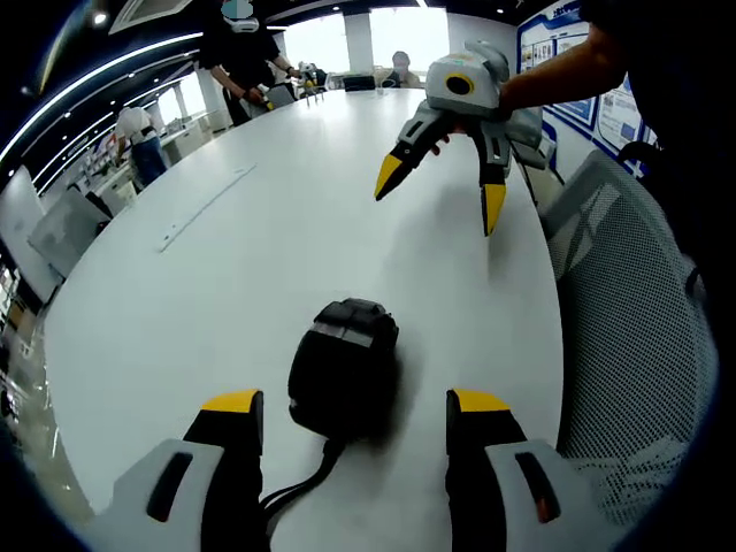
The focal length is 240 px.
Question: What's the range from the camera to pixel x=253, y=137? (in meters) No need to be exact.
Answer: Around 0.69 m.

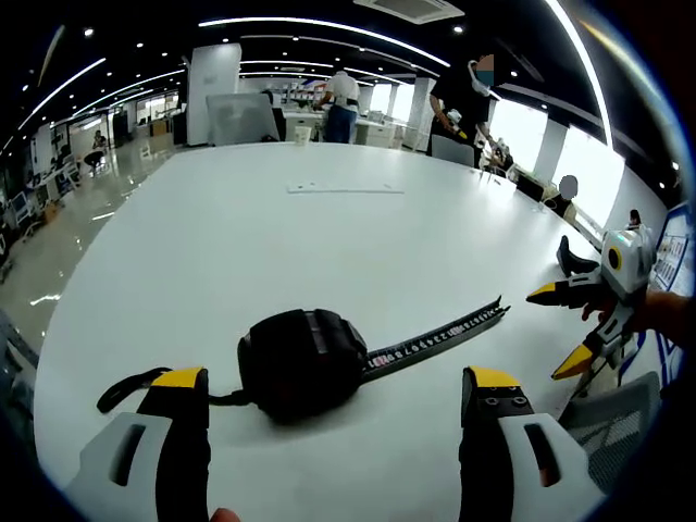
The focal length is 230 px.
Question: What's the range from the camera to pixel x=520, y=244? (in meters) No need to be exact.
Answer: Around 0.49 m.

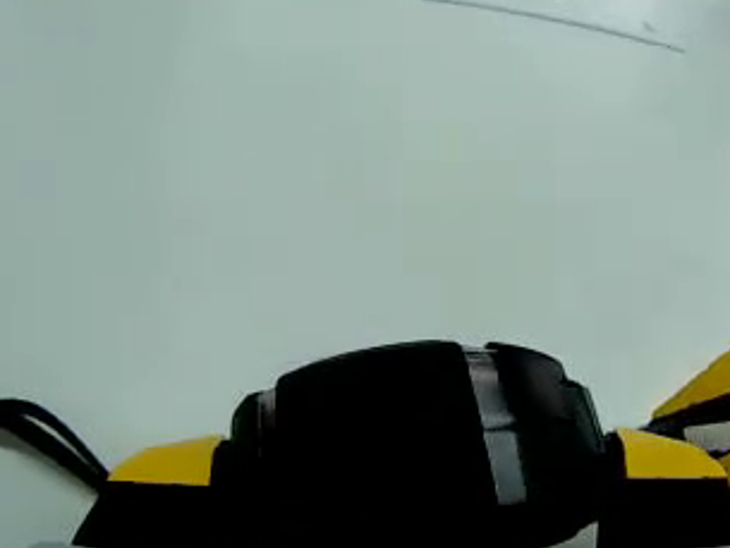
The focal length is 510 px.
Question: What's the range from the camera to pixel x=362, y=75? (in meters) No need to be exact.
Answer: Around 0.30 m.

